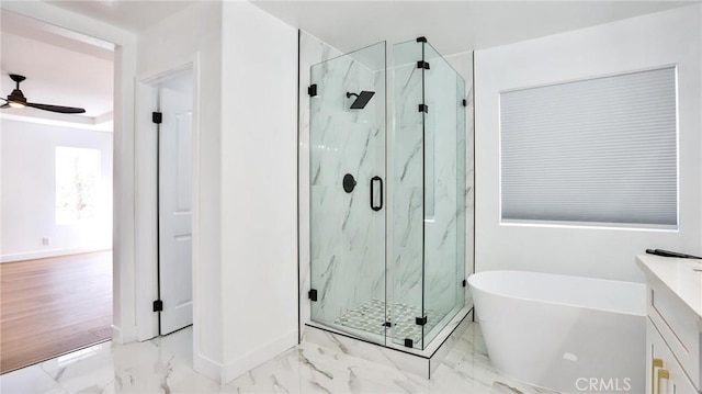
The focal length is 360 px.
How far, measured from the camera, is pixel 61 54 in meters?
3.54

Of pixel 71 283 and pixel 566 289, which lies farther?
pixel 71 283

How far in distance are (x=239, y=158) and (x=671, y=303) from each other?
2.18 meters

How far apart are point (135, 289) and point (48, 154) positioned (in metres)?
5.25

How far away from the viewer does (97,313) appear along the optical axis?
345 cm

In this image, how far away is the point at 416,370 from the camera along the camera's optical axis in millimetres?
2279

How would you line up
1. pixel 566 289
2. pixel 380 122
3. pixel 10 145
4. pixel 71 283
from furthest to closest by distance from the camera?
pixel 10 145 → pixel 71 283 → pixel 380 122 → pixel 566 289

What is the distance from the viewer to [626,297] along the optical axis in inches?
93.7

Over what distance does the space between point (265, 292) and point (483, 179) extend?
79.0 inches

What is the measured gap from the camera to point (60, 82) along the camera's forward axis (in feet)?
14.6

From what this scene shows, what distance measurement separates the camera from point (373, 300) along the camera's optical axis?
3090 mm

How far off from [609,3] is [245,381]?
11.0 ft

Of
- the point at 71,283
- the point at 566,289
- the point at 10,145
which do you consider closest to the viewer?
the point at 566,289

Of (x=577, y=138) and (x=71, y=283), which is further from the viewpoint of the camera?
(x=71, y=283)

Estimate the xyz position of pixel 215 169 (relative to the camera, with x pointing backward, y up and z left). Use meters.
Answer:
(-2.22, 0.17, 0.84)

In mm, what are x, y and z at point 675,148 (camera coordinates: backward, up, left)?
(-2436, 327, -2199)

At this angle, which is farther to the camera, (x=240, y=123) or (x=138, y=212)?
(x=138, y=212)

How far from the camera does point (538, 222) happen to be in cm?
294

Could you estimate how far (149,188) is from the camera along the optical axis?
2828 mm

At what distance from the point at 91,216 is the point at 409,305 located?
23.5 feet

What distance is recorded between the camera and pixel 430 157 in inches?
97.9

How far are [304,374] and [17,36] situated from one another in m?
3.63

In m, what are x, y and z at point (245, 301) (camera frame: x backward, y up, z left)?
(-2.35, -0.68, 0.69)
